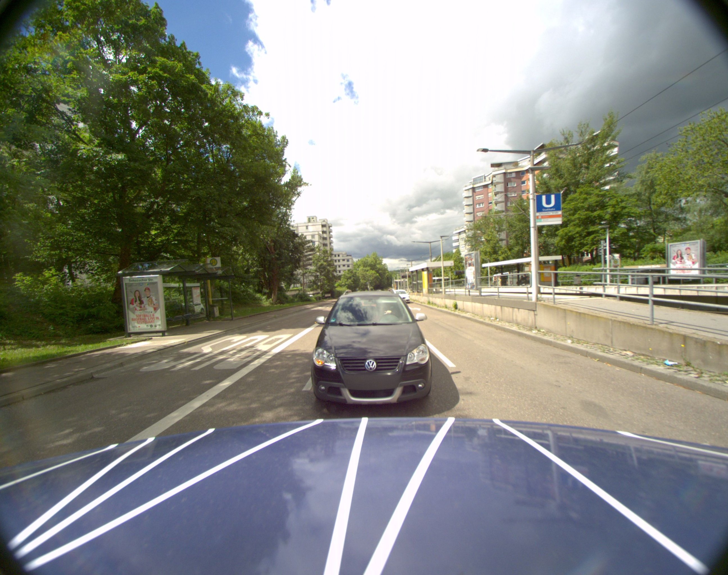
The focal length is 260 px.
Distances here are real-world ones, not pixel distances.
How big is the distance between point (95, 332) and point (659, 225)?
65.2m

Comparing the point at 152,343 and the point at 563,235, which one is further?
the point at 563,235

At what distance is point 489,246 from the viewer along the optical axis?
53033 millimetres

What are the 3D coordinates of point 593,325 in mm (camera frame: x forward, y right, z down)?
(5530, 4940, 768)

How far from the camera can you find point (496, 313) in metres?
9.96

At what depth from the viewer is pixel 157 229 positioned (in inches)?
591

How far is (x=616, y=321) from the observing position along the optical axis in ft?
17.9

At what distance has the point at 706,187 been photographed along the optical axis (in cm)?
2138

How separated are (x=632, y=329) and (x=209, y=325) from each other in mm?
15293

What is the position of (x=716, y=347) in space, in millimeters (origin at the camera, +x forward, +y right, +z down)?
(3768, 5177, 845)

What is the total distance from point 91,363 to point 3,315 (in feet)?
23.8

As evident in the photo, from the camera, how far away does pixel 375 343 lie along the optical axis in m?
3.53

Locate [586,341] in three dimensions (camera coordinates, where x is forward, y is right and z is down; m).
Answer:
(5.73, 4.96, 1.15)

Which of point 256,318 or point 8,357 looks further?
point 256,318

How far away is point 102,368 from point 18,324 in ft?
26.5

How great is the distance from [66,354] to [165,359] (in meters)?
3.49

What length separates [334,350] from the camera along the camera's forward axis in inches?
134

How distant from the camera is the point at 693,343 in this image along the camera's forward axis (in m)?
3.98

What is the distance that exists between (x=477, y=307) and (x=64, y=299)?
58.4 feet

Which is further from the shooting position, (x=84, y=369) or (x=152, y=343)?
(x=152, y=343)

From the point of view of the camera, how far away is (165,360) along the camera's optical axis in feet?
22.2

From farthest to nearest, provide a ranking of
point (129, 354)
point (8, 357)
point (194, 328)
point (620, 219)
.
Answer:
point (620, 219), point (194, 328), point (8, 357), point (129, 354)

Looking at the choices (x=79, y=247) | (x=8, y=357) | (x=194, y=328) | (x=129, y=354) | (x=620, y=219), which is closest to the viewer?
(x=129, y=354)
